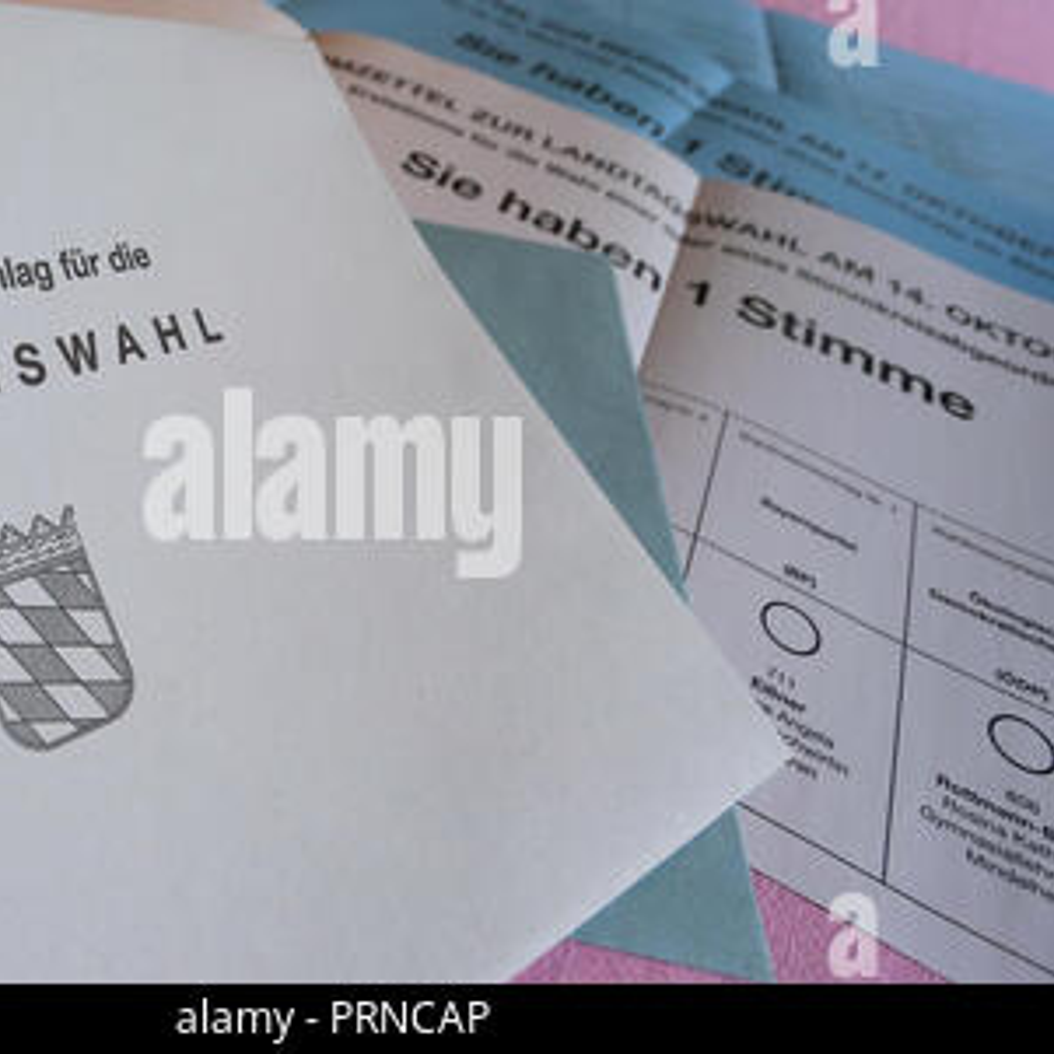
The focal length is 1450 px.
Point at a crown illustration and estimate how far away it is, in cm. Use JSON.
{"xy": [12, 551], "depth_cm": 20.7}
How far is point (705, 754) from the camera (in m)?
0.228
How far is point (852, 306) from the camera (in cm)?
28.7
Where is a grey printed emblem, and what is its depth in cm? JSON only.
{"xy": [43, 632], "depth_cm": 20.5}
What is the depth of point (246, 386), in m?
0.239
